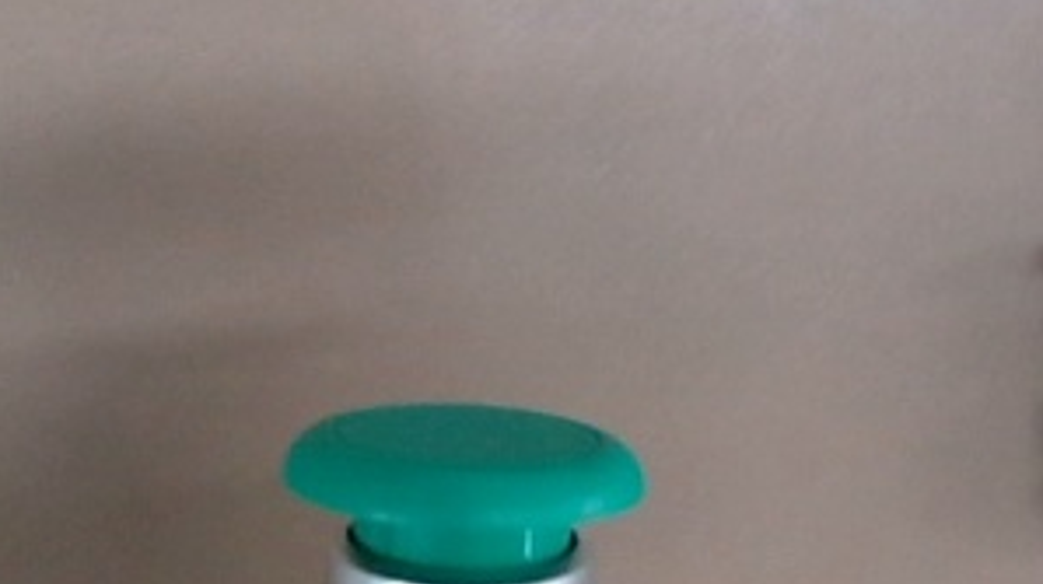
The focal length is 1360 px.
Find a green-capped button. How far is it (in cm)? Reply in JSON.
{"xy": [467, 491], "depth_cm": 13.6}
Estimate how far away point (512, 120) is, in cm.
31.4
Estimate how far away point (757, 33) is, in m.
0.31
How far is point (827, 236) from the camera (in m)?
0.32
